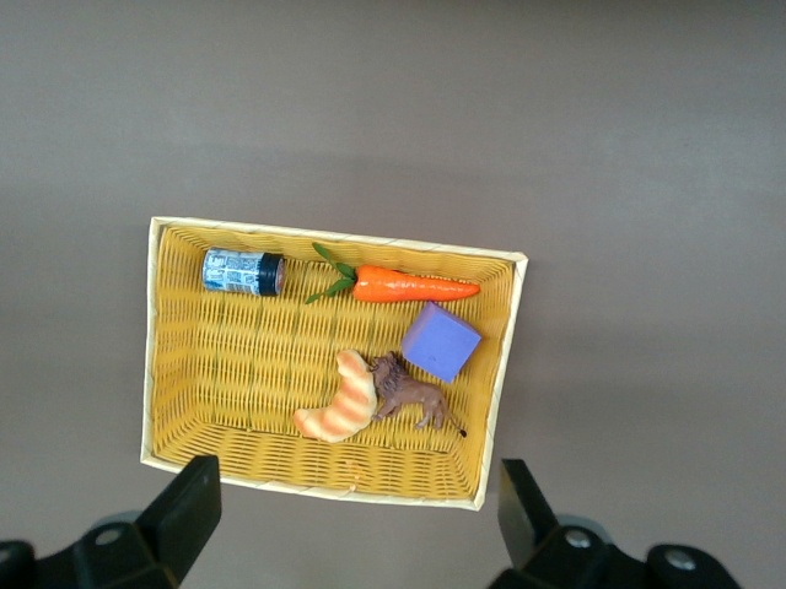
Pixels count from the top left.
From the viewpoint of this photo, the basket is 56.8 cm away.
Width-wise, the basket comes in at 38.2 cm.
